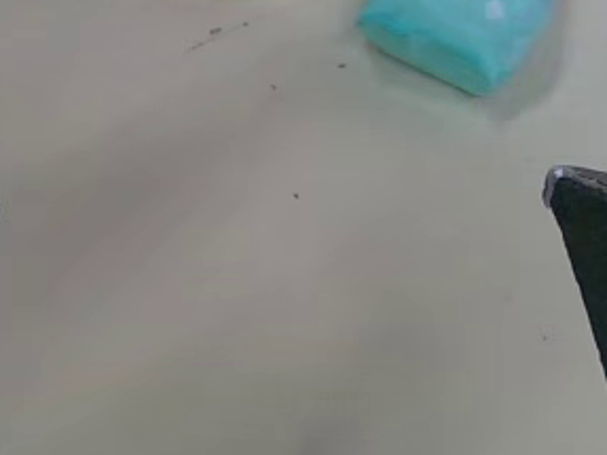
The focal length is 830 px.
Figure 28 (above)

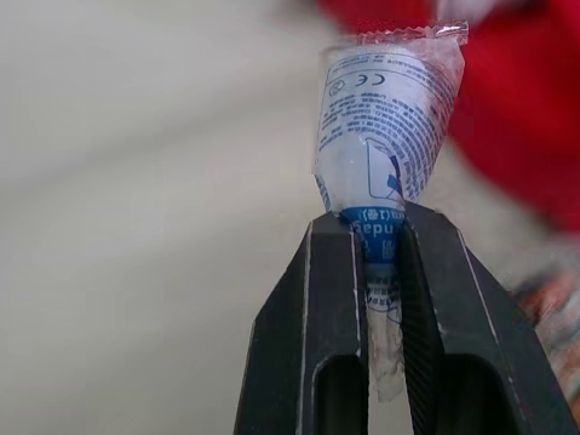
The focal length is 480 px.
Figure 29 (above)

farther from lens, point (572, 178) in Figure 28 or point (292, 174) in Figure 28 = Point (292, 174) in Figure 28
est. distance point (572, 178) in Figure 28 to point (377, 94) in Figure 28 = 12.9 cm
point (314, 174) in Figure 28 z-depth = 20.5 cm
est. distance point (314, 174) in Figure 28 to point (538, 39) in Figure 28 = 8.3 cm
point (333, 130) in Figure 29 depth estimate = 9.4 cm
